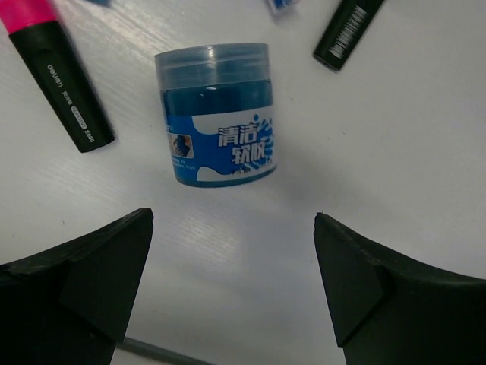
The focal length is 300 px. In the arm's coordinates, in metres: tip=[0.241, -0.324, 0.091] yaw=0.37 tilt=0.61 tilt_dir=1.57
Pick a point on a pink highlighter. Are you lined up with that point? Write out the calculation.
Pink highlighter: pixel (42, 45)
Going straight down, the gripper lands at: (209, 175)
Error right in the picture ≈ -0.092 m
Error up in the picture ≈ 0.084 m
Picture right, in the arm's axes = (cos(yaw), sin(yaw)) = (cos(0.37), sin(0.37)) = (0.932, 0.362)
Picture up, in the arm's axes = (-sin(yaw), cos(yaw)) = (-0.362, 0.932)
Move = error right * picture right + error up * picture up = -0.092 * (0.932, 0.362) + 0.084 * (-0.362, 0.932) = (-0.116, 0.045) m
Goal = tip + move = (0.241, -0.324) + (-0.116, 0.045) = (0.125, -0.279) m
Length of the move = sqrt((-0.116)^2 + 0.045^2) = 0.124 m
Lined up (within 0.02 m)? 0.124 >= 0.02, so no
